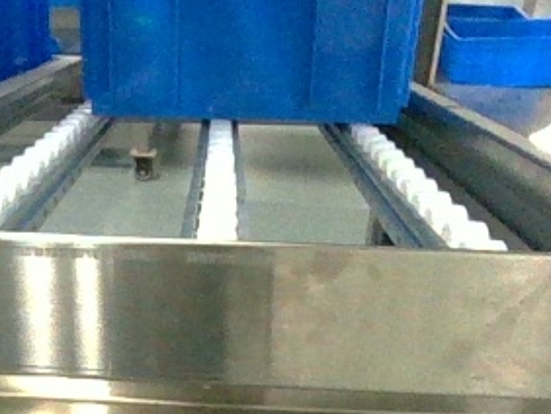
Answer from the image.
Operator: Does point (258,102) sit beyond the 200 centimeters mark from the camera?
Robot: No.
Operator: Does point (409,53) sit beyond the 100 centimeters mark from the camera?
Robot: No.
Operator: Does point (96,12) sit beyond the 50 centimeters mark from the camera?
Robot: Yes.
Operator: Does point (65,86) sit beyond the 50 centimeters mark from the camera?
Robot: Yes.
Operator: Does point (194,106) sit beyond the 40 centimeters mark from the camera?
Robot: Yes.
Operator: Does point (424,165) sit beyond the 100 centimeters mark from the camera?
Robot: No.
